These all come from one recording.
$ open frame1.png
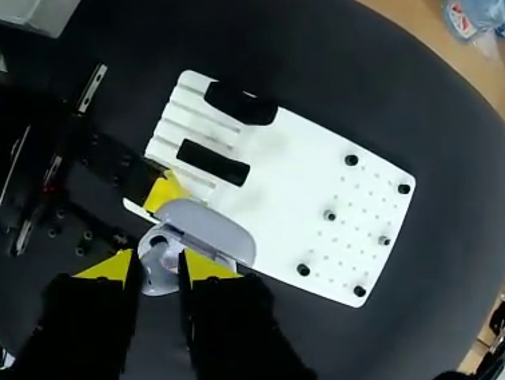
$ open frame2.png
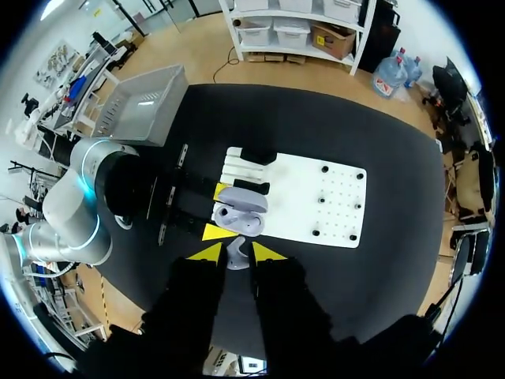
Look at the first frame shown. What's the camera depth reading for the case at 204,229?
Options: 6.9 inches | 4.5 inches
4.5 inches
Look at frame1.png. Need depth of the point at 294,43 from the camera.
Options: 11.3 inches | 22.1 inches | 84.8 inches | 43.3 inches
11.3 inches
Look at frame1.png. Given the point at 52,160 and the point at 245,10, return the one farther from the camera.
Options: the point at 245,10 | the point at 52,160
the point at 245,10
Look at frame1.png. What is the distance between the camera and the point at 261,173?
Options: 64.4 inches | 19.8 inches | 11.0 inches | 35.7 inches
11.0 inches
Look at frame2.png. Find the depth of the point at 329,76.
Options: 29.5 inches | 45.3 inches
45.3 inches
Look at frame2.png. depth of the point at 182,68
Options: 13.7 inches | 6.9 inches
13.7 inches
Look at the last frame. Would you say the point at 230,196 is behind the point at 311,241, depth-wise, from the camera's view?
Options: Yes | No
No
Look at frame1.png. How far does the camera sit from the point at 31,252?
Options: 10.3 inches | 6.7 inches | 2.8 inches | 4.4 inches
10.3 inches
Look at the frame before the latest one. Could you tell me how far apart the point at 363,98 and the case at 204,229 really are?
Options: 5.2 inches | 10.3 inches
10.3 inches
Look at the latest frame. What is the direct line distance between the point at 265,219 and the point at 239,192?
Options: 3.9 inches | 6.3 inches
6.3 inches
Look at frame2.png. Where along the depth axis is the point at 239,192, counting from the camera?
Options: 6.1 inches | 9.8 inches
6.1 inches
